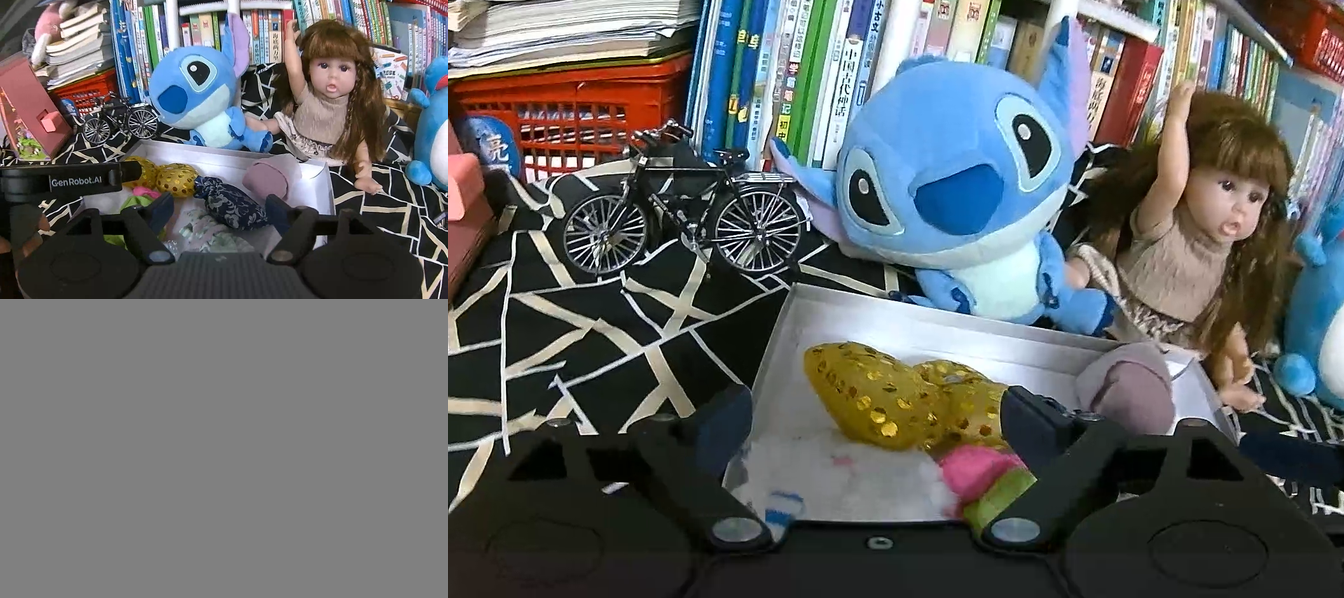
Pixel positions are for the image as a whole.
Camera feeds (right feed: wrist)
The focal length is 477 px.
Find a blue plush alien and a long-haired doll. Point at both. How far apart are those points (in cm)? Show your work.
Blue plush alien: pixel (946, 194), depth ≈ 23.8 cm
Long-haired doll: pixel (1199, 233), depth ≈ 29.6 cm
Offset across the image ≈ 20.6 cm
Depth offset = 29.6 − 23.8 = 5.8 cm
Distance = √(offset across the image² + depth offset²) = √(20.6² + 5.8²) = 21.4 cm
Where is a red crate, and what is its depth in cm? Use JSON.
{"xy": [564, 112], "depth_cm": 27.4}
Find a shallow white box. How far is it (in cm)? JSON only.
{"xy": [933, 322], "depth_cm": 28.3}
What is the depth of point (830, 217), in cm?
32.8
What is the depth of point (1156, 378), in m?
0.248
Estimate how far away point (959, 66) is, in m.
0.247
